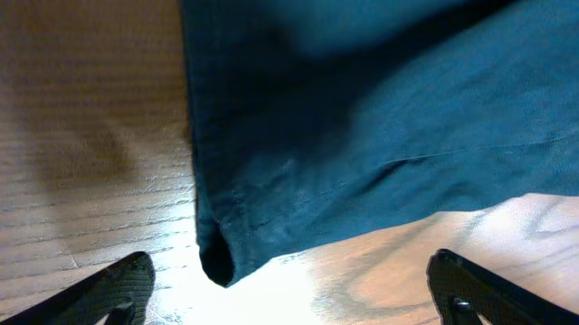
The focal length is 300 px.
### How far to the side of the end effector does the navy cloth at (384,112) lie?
Right: 4.9 cm.

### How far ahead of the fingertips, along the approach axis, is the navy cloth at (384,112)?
Roughly 7.8 cm.

